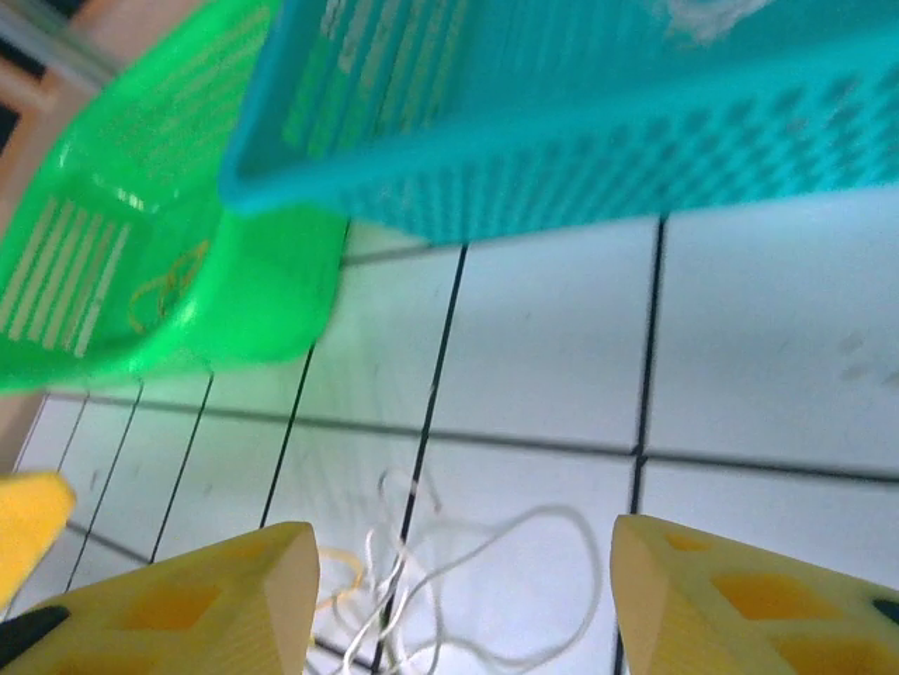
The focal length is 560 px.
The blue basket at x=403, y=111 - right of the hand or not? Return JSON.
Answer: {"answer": false}
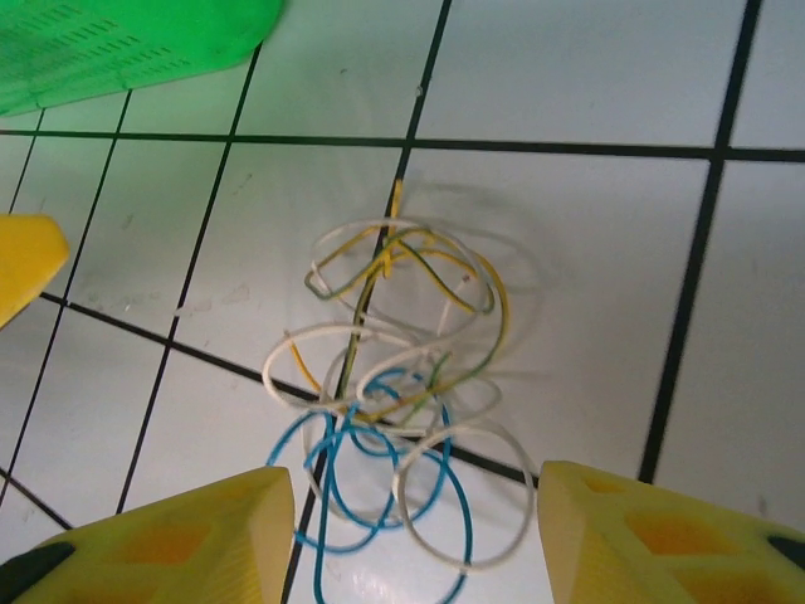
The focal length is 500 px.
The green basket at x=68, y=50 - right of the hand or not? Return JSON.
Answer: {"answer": false}
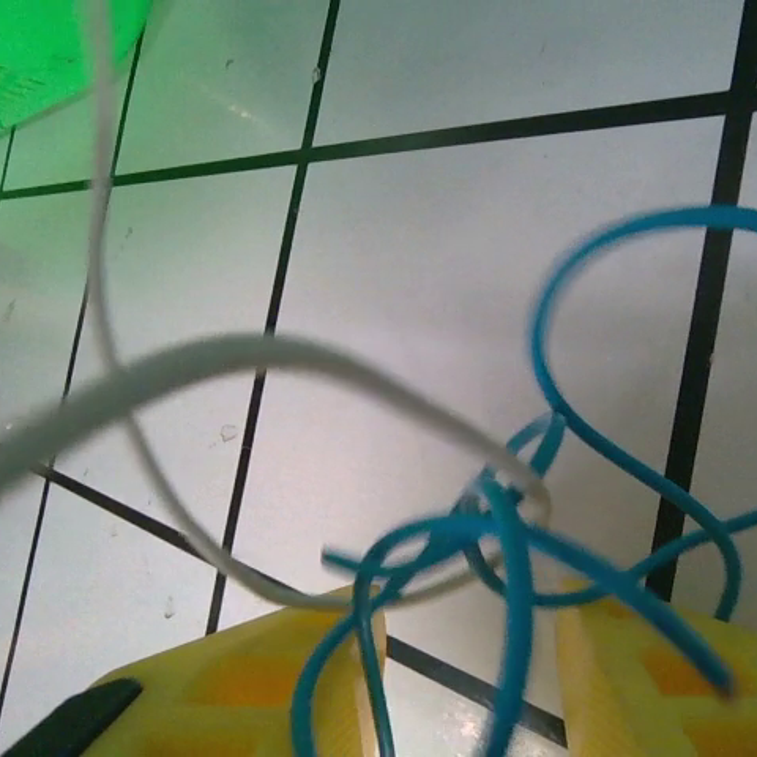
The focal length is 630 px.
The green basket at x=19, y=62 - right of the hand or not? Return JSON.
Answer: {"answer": false}
